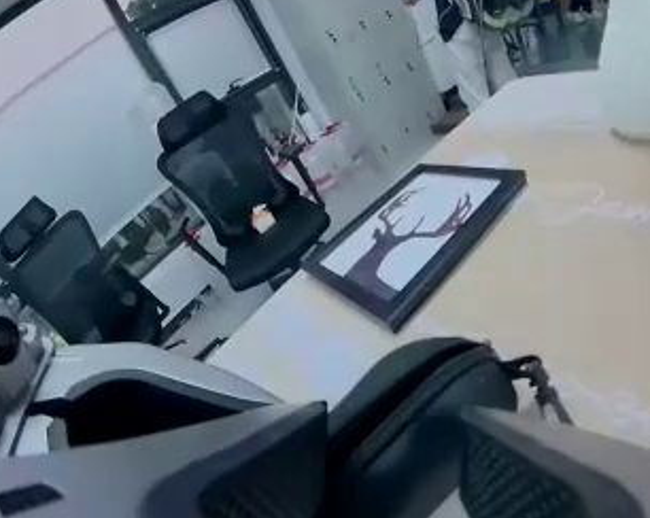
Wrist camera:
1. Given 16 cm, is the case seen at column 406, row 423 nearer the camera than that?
yes
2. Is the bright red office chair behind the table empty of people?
The office chairs behind the table are black rather than bright red, and nobody is sitting in them.
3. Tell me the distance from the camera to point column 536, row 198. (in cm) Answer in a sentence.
It's 24.4 cm away.
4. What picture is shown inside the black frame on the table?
It shows the dark silhouette of a deer with antlers on a white background.
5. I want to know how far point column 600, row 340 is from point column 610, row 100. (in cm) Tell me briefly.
26.5 cm or so.
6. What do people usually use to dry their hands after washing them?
A towel
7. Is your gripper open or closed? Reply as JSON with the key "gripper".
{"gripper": "open"}
